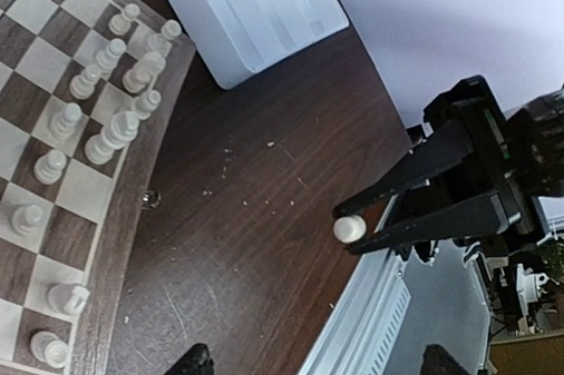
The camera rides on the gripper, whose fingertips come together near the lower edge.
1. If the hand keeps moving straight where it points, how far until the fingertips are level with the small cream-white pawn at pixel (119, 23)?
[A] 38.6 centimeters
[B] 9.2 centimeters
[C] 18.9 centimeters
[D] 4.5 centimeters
[C] 18.9 centimeters
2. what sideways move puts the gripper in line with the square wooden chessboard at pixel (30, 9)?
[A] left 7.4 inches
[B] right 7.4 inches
[A] left 7.4 inches
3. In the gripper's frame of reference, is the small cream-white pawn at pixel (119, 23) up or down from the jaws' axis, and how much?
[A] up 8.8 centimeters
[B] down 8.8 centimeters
[A] up 8.8 centimeters
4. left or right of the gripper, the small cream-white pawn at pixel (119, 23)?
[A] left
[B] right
[A] left
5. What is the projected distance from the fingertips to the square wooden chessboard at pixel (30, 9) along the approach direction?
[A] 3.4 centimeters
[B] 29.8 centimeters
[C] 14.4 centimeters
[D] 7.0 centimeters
[C] 14.4 centimeters
